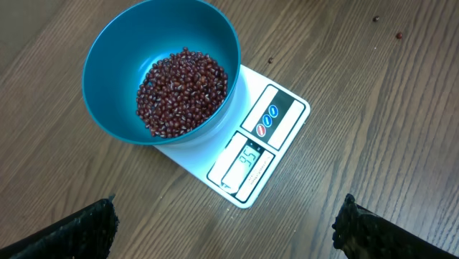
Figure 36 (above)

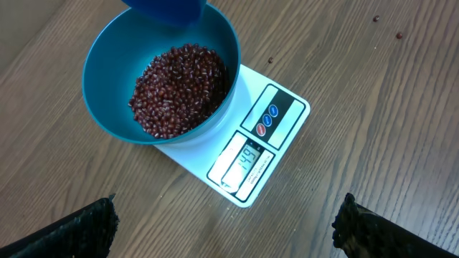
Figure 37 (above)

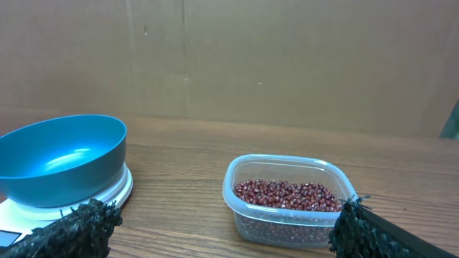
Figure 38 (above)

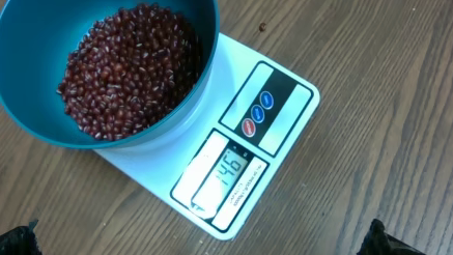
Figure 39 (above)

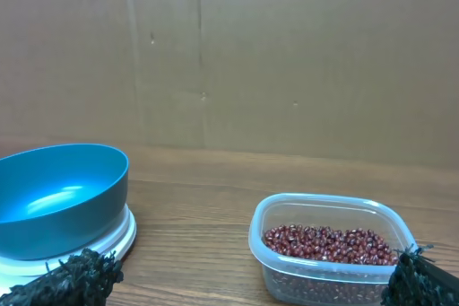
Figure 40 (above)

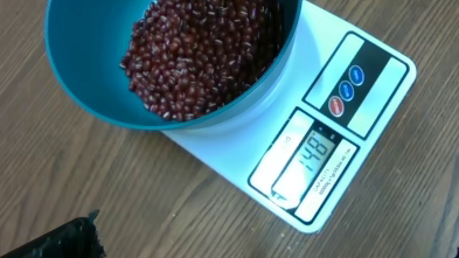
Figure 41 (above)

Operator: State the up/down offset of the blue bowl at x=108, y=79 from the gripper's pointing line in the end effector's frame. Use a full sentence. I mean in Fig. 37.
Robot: In the wrist camera image, the vertical offset of the blue bowl at x=108, y=79 from the gripper's pointing line is 0.6 centimeters up.
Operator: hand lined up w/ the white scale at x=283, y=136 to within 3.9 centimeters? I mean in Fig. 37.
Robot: nope
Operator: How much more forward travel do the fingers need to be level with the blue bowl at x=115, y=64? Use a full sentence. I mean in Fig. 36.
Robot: For the fingertips to be even with the blue bowl at x=115, y=64, the arm must advance 20.9 centimeters.
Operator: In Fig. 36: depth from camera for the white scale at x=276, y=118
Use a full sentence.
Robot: The camera sees the white scale at x=276, y=118 at a depth of 28.5 centimeters.
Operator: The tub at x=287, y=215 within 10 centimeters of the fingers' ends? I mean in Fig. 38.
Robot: nope
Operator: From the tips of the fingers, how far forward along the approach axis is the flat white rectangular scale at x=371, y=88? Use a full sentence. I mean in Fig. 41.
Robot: Projected onto the approach axis, the distance from the fingertips to the flat white rectangular scale at x=371, y=88 comes to 19.1 centimeters.
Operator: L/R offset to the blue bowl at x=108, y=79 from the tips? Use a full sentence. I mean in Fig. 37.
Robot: Relative to the jaws, the side-to-side position of the blue bowl at x=108, y=79 is 14.1 centimeters to the left.
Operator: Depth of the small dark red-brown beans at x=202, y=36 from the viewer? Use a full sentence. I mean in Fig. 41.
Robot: The distance from the camera to the small dark red-brown beans at x=202, y=36 comes out to 27.0 centimeters.
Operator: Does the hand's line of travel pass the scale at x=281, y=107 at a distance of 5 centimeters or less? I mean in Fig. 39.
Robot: nope
